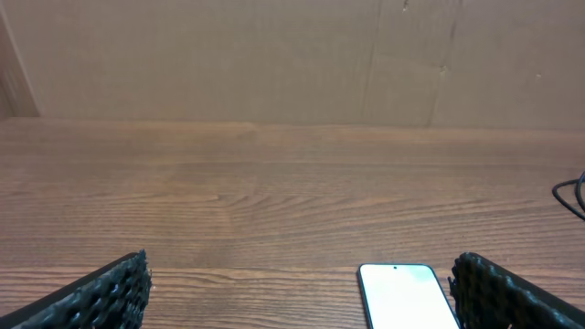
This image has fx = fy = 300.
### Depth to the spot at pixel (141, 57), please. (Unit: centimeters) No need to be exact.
55 centimeters

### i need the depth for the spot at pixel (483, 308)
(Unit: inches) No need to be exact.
3 inches

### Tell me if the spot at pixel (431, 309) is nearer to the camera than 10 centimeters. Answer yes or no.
no

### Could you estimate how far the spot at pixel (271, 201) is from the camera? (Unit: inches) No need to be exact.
16 inches

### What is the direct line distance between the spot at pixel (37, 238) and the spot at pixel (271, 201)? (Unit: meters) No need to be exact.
0.27 meters

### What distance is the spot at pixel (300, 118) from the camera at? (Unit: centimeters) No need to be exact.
62 centimeters

